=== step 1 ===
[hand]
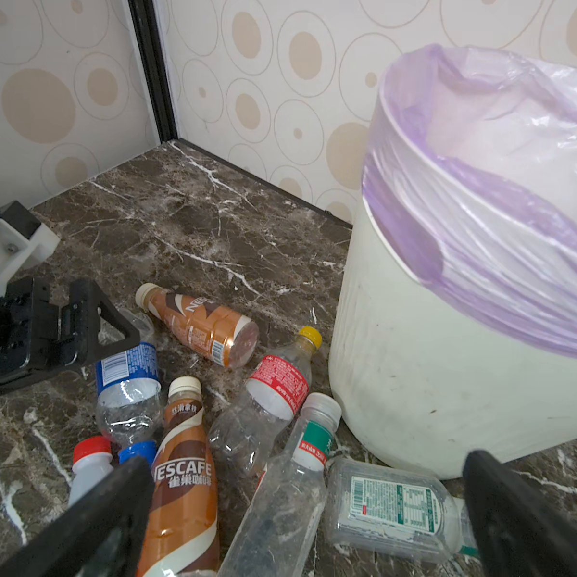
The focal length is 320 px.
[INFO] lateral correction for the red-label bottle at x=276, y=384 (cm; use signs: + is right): -2.8
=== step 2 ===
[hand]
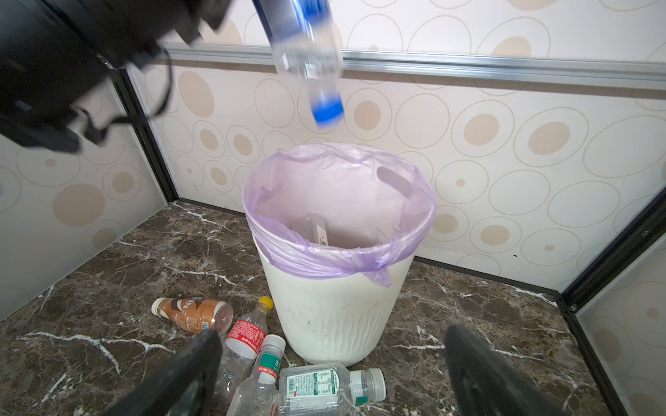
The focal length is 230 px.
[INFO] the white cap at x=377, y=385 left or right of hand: right
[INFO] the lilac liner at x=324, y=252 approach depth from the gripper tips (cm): 11.8
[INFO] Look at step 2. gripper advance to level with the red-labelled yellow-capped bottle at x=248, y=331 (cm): 20.7
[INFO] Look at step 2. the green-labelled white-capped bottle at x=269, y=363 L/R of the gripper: left
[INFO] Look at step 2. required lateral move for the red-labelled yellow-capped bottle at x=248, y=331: left
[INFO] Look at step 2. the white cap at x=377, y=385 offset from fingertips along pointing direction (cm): 14.1
